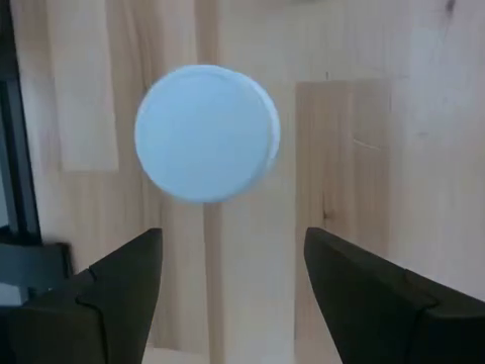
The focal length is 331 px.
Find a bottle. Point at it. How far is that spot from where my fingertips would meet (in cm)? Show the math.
Where the fingertips would meet: at (235, 241), depth: about 10.9 cm
Bottle: at (206, 132), depth: about 8.2 cm
Ahead = object depth - fingertip depth = 8.2 - 10.9 = -2.7 cm
Right of the fingertips: about -1.0 cm
Down from the fingertips: about -3.2 cm
Distance = sqrt(ahead^2 + right^2 + down^2) = sqrt((-2.7)^2 + (-1.0)^2 + (-3.2)^2) = 4.3 cm
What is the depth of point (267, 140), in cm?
8.2
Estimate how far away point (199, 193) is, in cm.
8.6
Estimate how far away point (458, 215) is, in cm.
13.4
